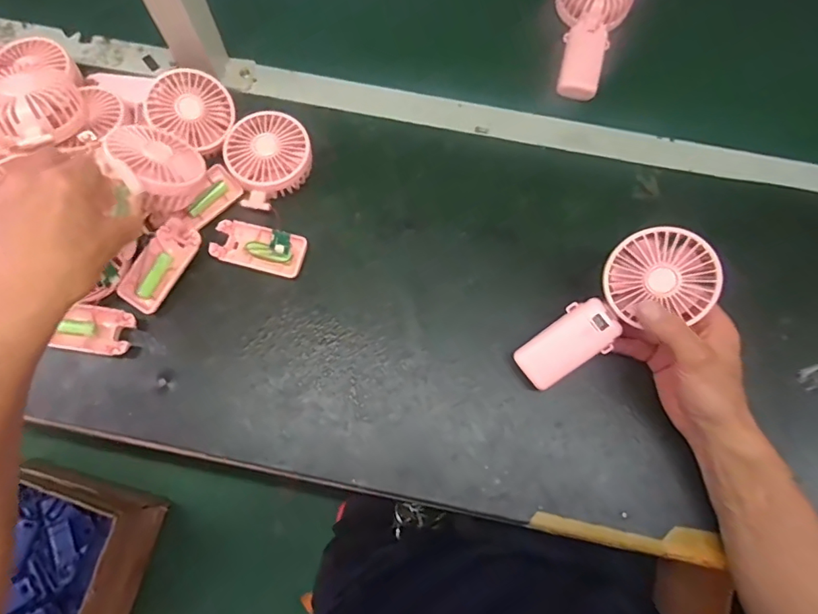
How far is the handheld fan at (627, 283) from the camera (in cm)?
44.9
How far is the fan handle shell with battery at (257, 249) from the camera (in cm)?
50.9
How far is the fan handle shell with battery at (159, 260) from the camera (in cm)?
50.0
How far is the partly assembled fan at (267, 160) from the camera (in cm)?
52.7
